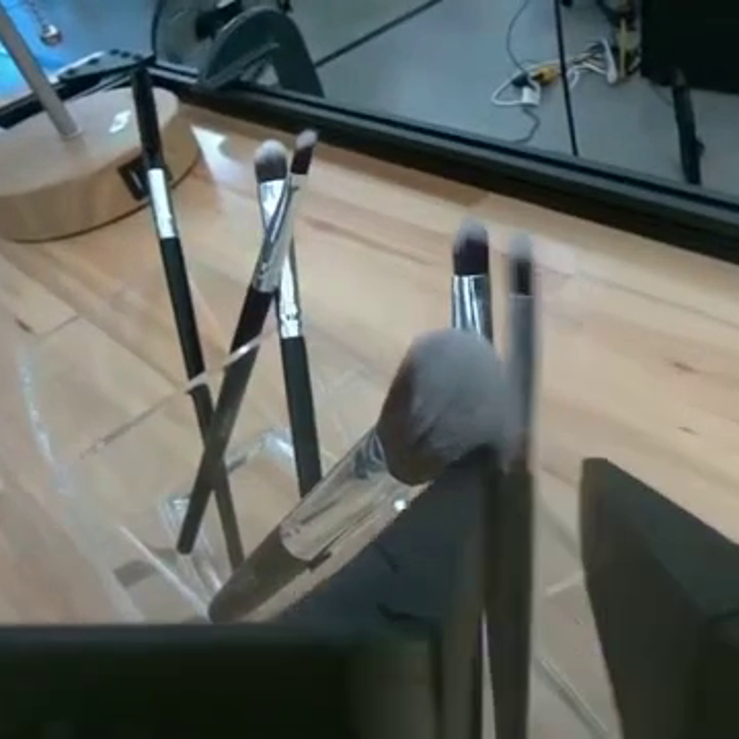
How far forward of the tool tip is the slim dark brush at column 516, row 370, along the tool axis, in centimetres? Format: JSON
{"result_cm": 0.5}
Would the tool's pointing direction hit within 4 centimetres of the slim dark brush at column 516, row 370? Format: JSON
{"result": true}
